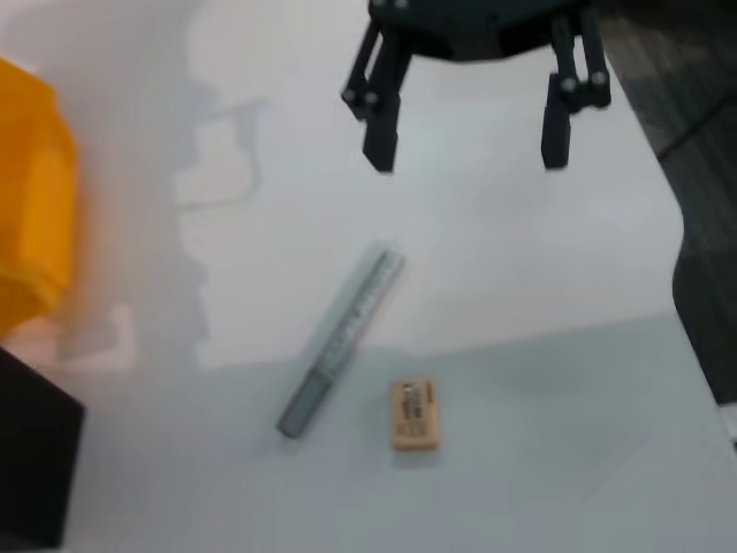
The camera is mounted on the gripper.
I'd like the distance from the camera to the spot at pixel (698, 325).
approximately 1.153 metres
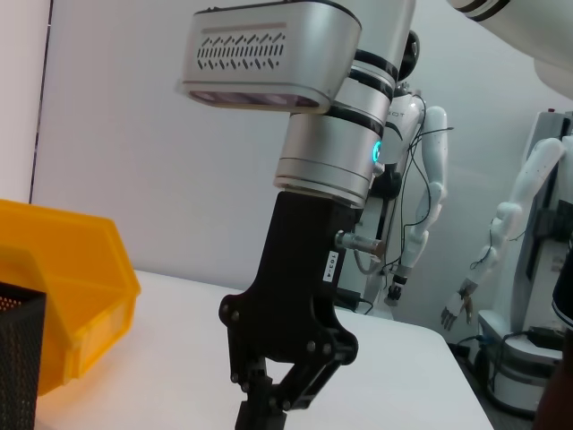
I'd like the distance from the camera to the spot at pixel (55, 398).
approximately 0.413 metres
